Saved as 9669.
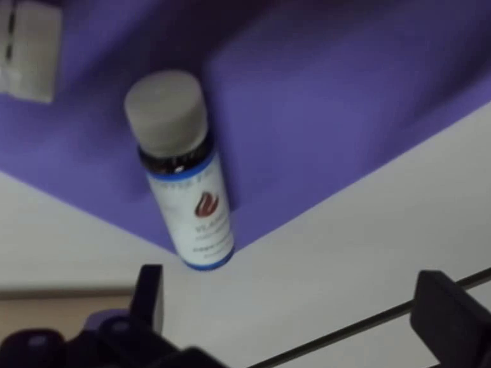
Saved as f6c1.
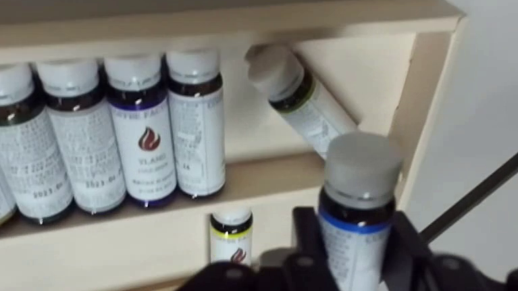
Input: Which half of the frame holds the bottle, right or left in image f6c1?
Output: Right
